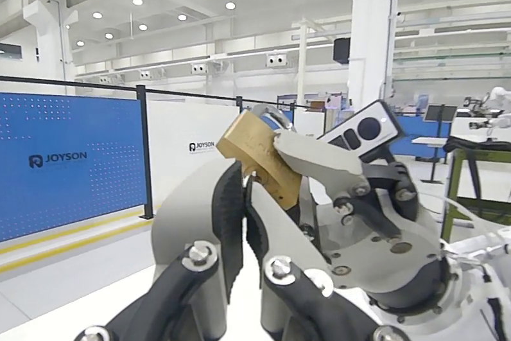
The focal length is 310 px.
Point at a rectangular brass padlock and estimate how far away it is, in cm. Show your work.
Pixel: (257, 157)
Opposite edges: (230, 125), (299, 188)
Span in the image = √((299 - 230)² + (188 - 125)²) = 93 px
Physical span ≈ 4.5 cm
Depth = focal length × physical span / span in the image = 310 × 4.5 / 93 = 15.0 cm
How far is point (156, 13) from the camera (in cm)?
624.0
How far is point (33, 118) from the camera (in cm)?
193.8
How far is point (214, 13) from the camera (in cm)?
624.6
